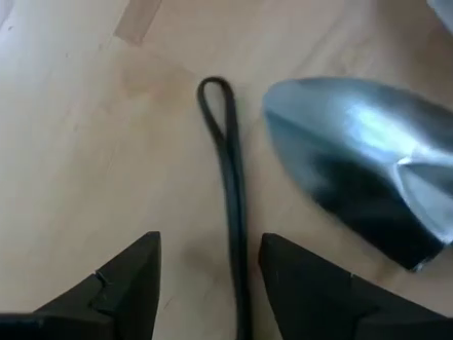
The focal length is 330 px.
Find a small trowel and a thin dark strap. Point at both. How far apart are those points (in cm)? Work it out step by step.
Small trowel: pixel (398, 163), depth ≈ 9.3 cm
Thin dark strap: pixel (228, 148), depth ≈ 10.9 cm
Gap in the image plane ≈ 4.6 cm
Depth gap = 10.9 - 9.3 = 1.6 cm
Straight-line distance = sqrt(gap in the image plane^2 + depth gap^2) = sqrt(4.6^2 + 1.6^2) = 4.9 cm
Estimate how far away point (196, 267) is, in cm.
11.2
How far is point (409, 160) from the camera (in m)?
0.09
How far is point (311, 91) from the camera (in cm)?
10.5
